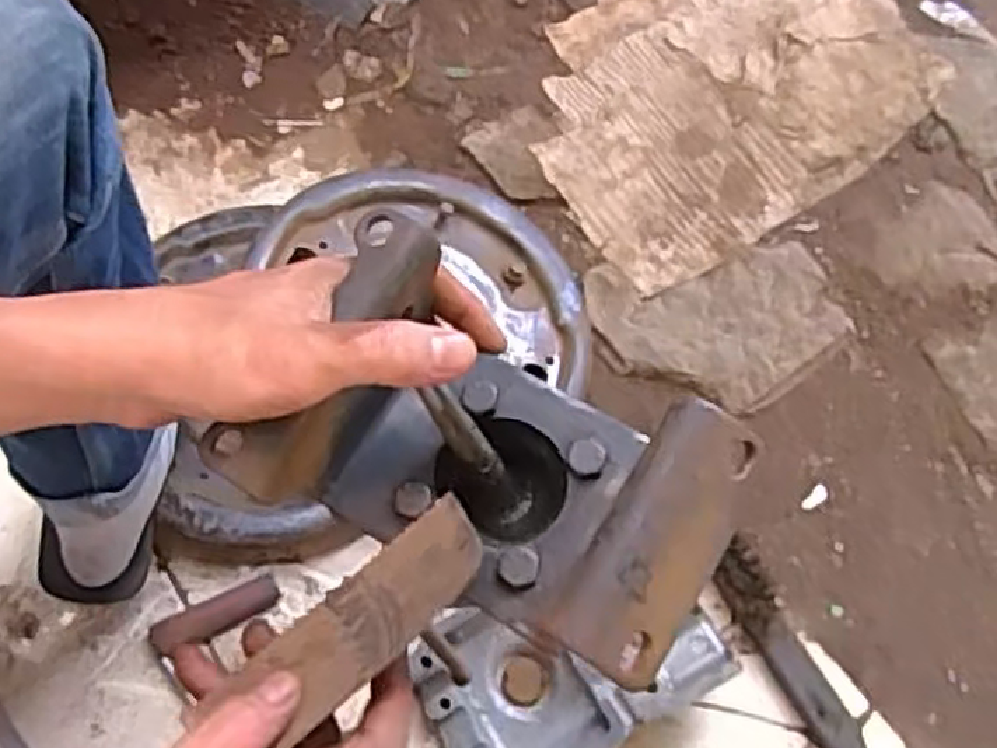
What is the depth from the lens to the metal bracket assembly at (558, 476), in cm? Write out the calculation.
Edges: (216, 426), (637, 691)
True size across the view ≈ 16.7 cm
Size in pixels = sqrt((637 - 216)^2 + (691 - 426)^2) = 497 px
Focal length ≈ 1020 px
Depth = focal length * true size / size in pixels = 1020 * 16.7 / 497 = 34.3 cm
